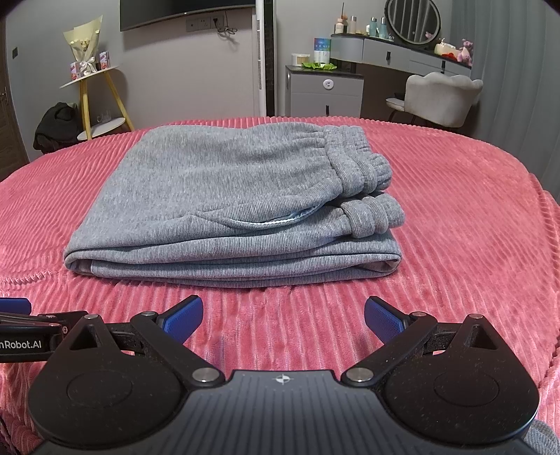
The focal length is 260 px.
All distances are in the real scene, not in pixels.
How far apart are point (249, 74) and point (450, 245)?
1.76m

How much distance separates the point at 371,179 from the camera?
0.20 metres

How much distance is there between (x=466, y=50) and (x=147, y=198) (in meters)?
2.03

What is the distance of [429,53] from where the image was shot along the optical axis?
1.09m

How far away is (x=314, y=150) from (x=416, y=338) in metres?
0.23

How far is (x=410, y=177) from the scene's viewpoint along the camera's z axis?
35.5 cm

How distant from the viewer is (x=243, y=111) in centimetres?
170.1

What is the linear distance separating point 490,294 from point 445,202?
157mm

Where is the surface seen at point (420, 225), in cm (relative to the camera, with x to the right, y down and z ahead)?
(15.6, -1.6, 26.7)

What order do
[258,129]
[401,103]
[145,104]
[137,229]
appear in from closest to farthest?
[137,229], [258,129], [401,103], [145,104]

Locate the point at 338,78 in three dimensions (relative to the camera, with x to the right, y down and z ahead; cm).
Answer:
(31.8, -88.1, 122.9)

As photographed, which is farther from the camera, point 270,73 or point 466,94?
point 270,73

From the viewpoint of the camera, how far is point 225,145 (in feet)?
0.93

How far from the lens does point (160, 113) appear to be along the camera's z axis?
164.0 cm

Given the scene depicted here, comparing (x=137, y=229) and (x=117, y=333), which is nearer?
(x=117, y=333)

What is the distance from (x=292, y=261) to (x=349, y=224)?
0.05m

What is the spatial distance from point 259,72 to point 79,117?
58.67 inches

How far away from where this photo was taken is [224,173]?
0.26 metres

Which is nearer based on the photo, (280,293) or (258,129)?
(280,293)

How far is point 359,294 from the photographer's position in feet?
0.69

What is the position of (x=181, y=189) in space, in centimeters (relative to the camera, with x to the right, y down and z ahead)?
(-10.5, -5.3, 25.9)

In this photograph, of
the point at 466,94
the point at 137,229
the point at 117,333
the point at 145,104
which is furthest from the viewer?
the point at 145,104

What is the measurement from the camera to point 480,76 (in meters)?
1.06
